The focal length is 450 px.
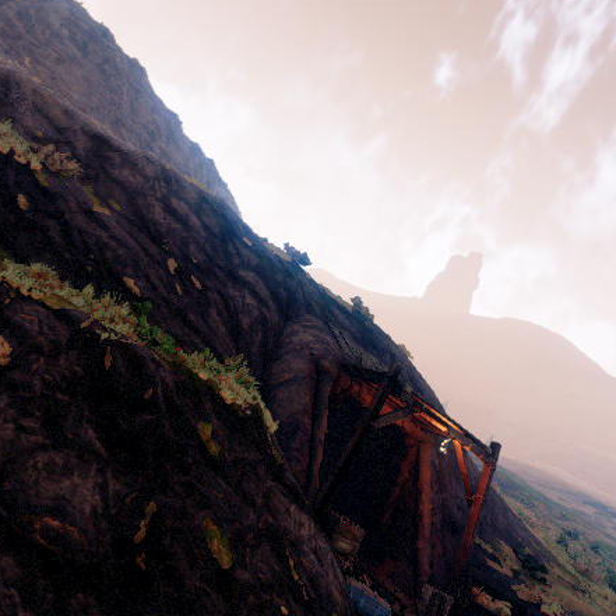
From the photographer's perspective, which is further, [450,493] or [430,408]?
[450,493]

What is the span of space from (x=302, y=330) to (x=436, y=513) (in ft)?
22.9

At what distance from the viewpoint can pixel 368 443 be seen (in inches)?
691

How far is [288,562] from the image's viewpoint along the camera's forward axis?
17.3 feet

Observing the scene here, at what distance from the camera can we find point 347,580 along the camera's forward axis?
935 centimetres

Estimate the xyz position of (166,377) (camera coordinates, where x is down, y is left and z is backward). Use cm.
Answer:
(87, 183, -578)

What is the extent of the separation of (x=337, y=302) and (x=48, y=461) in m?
14.6

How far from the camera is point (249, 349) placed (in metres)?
11.9

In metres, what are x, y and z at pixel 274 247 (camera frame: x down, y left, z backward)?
(-2.23, 1.26, -15.96)

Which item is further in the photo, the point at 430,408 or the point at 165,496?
the point at 430,408

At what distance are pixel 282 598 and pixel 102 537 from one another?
76.4 inches

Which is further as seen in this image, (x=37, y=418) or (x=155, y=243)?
(x=155, y=243)

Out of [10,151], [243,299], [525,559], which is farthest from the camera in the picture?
[525,559]

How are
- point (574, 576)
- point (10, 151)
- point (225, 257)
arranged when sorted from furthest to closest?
point (574, 576) > point (225, 257) > point (10, 151)

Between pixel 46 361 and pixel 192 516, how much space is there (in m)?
2.34

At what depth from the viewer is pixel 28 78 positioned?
42.9 feet

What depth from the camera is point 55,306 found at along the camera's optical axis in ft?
18.3

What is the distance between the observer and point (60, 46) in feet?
91.4

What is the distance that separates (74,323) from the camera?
5.55m

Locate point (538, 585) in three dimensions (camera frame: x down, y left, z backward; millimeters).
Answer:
(7842, -6528, -14225)

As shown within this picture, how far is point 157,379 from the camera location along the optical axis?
220 inches

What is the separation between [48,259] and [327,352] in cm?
808

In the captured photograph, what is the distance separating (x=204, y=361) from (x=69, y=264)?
10.7 feet
